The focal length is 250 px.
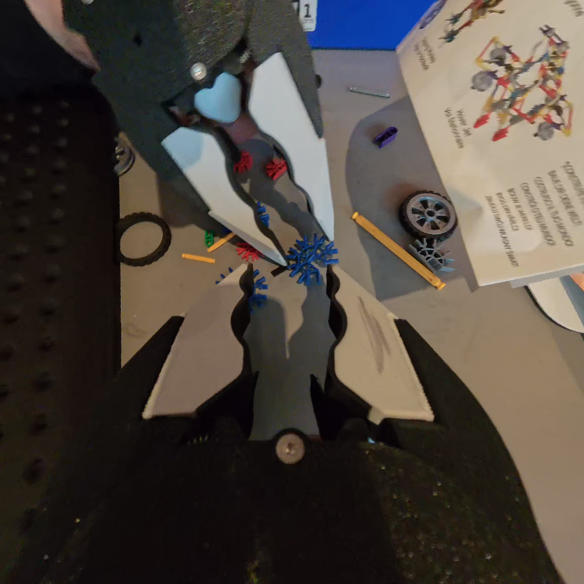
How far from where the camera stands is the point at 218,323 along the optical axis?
0.294 ft

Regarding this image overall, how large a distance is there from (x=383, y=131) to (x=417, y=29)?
94 mm

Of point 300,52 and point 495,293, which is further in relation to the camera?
point 495,293

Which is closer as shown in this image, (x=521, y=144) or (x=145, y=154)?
(x=521, y=144)

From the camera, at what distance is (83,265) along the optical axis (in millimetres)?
162

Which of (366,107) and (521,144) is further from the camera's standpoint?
(366,107)

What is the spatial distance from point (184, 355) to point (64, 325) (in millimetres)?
126

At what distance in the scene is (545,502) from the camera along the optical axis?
142mm

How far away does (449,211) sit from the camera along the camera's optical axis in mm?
197

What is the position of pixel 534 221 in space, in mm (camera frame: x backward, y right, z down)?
(-89, 88, -26)

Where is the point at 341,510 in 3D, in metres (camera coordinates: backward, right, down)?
(-0.043, 0.009, 0.038)

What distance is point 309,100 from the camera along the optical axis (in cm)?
12.2

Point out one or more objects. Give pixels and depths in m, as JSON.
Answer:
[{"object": "black studded mat", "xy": [47, 252], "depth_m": 0.162}]

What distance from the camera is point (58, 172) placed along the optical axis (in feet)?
0.596

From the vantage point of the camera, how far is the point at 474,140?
0.103 meters

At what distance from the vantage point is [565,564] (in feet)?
0.438

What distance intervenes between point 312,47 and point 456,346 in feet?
1.076

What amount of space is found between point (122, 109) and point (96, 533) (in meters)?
0.157
